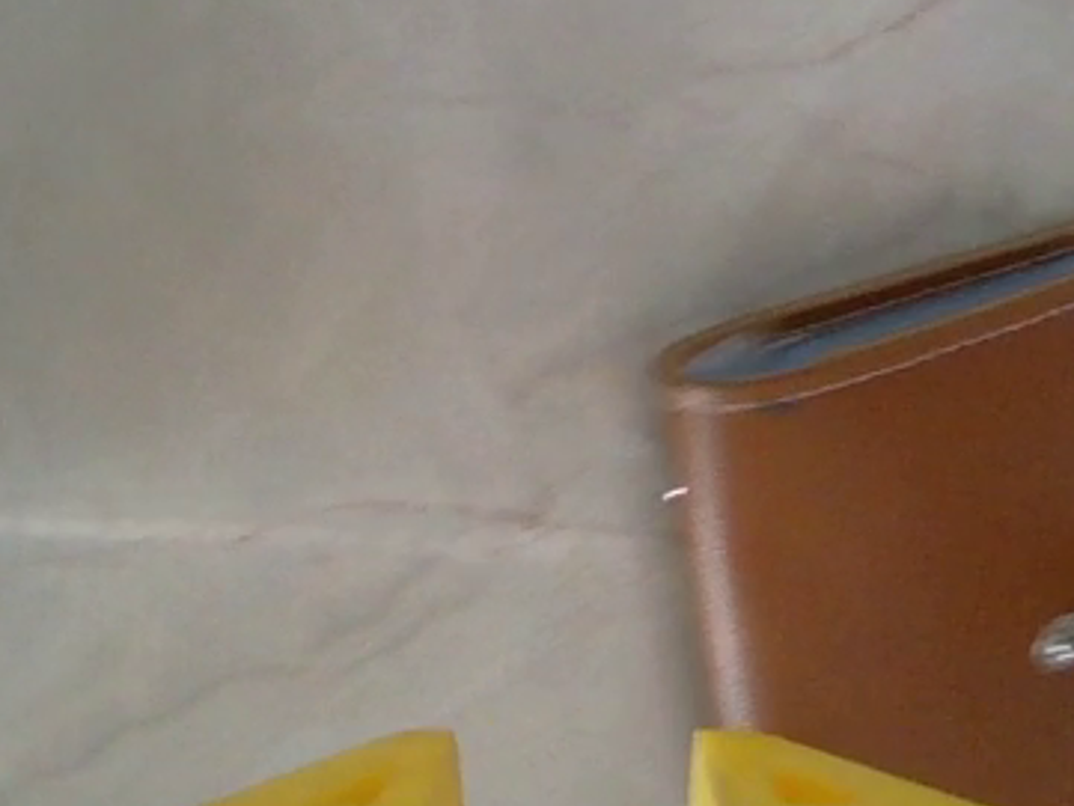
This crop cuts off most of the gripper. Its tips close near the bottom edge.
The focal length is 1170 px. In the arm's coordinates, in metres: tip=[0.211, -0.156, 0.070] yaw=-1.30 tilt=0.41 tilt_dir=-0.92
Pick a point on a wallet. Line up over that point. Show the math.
Wallet: pixel (950, 507)
Spot straight below the gripper: (396, 508)
Gap right in the picture ≈ 0.065 m
Gap up in the picture ≈ -0.001 m
Picture right, in the arm's axes = (cos(yaw), sin(yaw)) = (cos(-1.30), sin(-1.30)) = (0.267, -0.964)
Picture up, in the arm's axes = (-sin(yaw), cos(yaw)) = (0.964, 0.267)
Move = gap right × picture right + gap up × picture up = 0.065 × (0.267, -0.964) + (-0.001) × (0.964, 0.267) = (0.016, -0.063) m
Target = tip + move = (0.211, -0.156) + (0.016, -0.063) = (0.227, -0.219) m
Length of the move = √(0.016² + (-0.063)²) = 0.065 m
Lined up before the move (within 0.02 m)? 0.065 ≥ 0.02, so no
